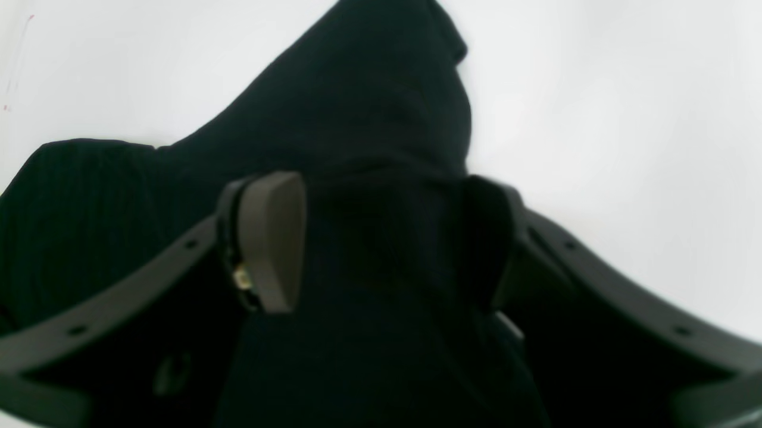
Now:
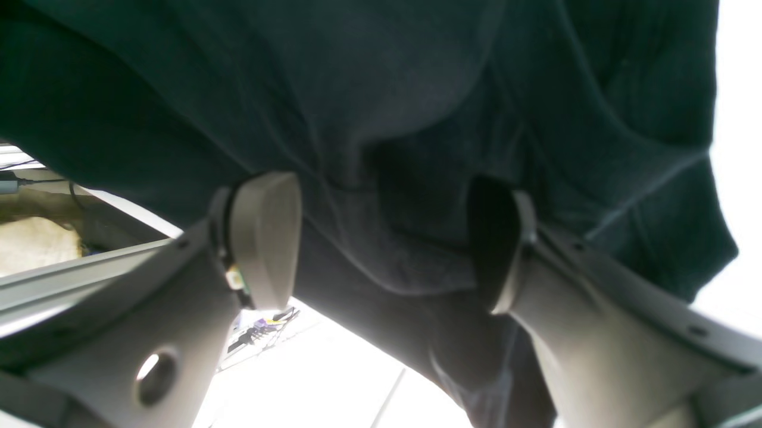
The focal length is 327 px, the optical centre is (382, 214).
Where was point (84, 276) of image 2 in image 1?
out of view
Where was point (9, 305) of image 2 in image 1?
out of view
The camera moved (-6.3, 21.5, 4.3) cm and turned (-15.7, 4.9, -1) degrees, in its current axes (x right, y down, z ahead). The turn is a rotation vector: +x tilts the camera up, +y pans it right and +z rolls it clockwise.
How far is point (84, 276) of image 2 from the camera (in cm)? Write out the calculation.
Same point in image 1: out of view, so can't triangulate
Estimated depth ≈ 24.5 cm
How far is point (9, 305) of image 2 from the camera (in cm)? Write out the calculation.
Same point in image 1: out of view, so can't triangulate
Estimated depth ≈ 20.0 cm
